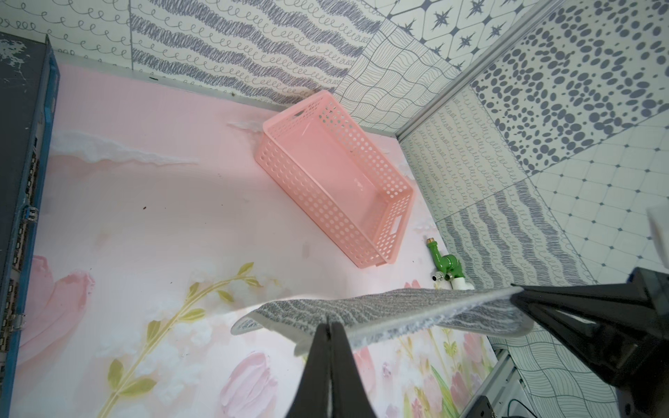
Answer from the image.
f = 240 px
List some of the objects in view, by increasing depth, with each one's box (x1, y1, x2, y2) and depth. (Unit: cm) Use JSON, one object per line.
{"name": "pink plastic basket", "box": [255, 91, 415, 268], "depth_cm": 57.4}
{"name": "green toy", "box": [426, 238, 464, 281], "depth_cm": 64.9}

